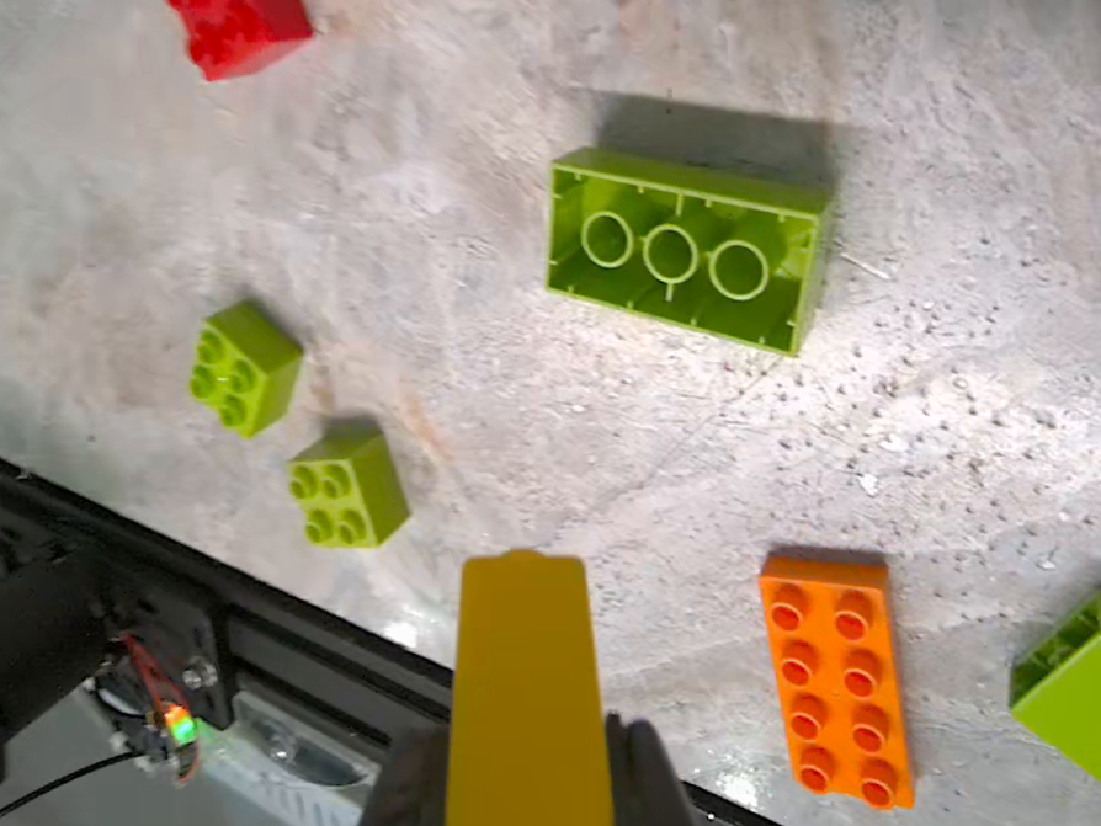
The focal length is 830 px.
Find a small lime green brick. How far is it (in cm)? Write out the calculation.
Position in the image: (248, 361)
Edges: (203, 330), (285, 409)
Apparent size = sqrt((285 - 203)^2 + (409 - 330)^2) = 114 px
Actual size ≈ 3.9 cm
Depth = focal length * actual size / apparent size = 830 * 3.9 / 114 = 28.4 cm
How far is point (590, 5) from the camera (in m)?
0.208
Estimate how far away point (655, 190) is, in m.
0.189
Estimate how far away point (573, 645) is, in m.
0.092
